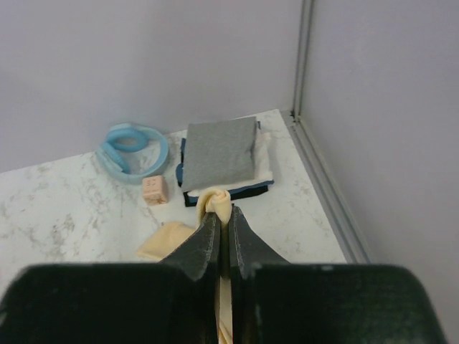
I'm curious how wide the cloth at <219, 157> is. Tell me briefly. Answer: roughly 18.3 cm
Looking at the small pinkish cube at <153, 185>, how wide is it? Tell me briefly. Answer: Around 6.0 cm across.
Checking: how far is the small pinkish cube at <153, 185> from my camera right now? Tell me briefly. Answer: Approximately 72.5 cm.
